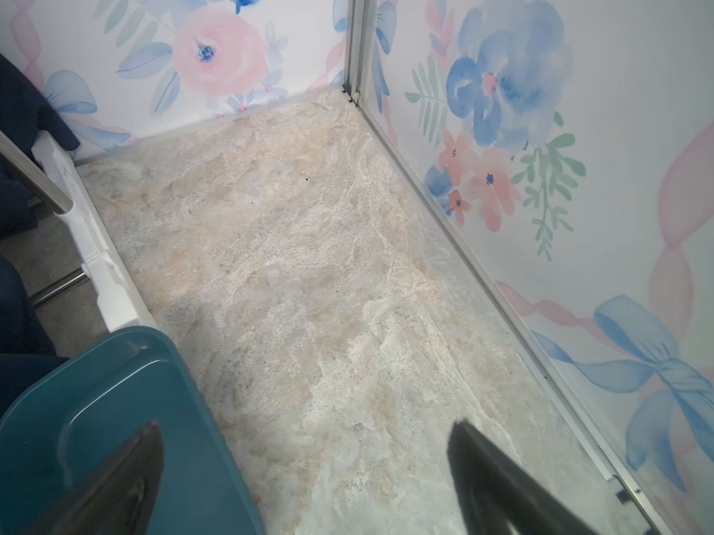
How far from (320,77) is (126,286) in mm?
472

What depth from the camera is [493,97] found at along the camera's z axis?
343 millimetres

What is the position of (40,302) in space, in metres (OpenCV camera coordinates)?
(-0.370, 0.038, 0.300)

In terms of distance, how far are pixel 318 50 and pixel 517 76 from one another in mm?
354

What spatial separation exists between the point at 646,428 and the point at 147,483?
0.417m

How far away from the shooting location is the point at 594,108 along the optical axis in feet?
0.886

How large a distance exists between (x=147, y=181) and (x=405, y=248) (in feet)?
1.314

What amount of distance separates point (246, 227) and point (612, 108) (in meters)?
0.382

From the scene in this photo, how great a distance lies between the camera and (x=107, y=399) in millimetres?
279

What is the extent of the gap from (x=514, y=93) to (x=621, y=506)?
14.85 inches

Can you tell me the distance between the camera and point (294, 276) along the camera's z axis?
379 millimetres

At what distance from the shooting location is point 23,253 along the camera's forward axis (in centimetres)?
34.6

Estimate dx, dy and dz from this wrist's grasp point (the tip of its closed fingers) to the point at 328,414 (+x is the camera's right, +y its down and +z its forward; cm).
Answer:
(-1.8, 9.2, 21.8)

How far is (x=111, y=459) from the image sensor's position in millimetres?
63

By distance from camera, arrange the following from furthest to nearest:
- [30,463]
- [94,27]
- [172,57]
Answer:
[172,57]
[94,27]
[30,463]

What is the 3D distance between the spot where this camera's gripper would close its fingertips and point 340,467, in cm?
23.8

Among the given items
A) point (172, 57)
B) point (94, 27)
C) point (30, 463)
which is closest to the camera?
point (30, 463)

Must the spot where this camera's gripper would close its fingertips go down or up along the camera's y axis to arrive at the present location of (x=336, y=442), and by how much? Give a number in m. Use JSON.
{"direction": "down", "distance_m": 0.114}

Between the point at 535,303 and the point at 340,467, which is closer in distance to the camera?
the point at 340,467

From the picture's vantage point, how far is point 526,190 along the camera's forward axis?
1.141 feet

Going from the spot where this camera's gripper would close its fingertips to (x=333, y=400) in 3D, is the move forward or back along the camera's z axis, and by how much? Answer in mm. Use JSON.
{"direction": "forward", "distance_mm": 225}

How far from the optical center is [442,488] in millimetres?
300

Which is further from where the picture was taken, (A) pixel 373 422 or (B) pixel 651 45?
(A) pixel 373 422

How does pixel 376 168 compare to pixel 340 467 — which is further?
pixel 376 168

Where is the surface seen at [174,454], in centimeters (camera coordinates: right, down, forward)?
(-18.0, 17.2, 27.1)

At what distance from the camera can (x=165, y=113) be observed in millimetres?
470

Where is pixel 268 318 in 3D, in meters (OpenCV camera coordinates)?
(-0.108, 0.057, 0.349)
